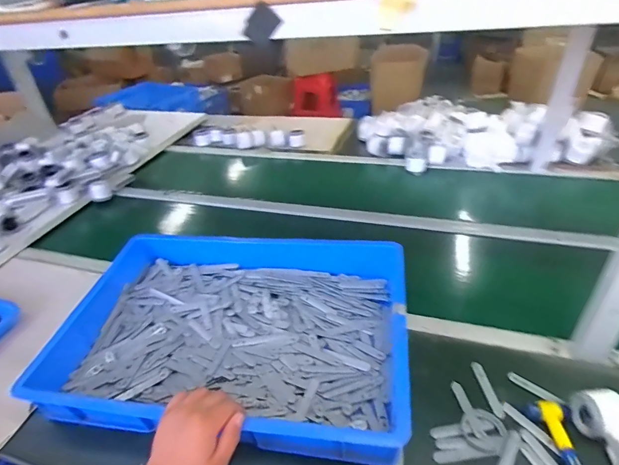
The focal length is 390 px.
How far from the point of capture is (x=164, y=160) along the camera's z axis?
1.532 metres

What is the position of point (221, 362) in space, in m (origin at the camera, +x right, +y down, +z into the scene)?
(-0.158, 0.231, 0.675)

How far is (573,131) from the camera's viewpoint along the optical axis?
1.226 metres

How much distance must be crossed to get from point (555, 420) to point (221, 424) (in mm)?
474

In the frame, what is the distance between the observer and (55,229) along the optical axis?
1.132m

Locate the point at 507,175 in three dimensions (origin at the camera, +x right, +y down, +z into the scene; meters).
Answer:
(0.607, -0.171, 1.227)

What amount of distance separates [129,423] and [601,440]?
69.3 cm

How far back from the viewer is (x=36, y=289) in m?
1.013

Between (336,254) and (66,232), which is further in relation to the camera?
(66,232)

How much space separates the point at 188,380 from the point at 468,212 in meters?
1.026

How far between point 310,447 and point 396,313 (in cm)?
25.8

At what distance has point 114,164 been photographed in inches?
52.42

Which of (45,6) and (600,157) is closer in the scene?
(45,6)

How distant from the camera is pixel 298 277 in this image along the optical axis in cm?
83.5

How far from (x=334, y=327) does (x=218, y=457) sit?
1.059 ft

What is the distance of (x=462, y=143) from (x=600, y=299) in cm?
77.9

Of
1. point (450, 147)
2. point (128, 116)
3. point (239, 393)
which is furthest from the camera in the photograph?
point (128, 116)

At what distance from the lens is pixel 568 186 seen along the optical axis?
1.196 m

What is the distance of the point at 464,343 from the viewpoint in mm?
699

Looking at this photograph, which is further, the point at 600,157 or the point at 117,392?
the point at 600,157

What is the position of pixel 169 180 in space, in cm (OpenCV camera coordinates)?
(-59.5, -21.8, 163.8)

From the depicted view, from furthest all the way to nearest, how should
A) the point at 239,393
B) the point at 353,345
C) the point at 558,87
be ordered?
the point at 558,87 → the point at 353,345 → the point at 239,393

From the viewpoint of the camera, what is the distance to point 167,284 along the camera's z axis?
32.13 inches
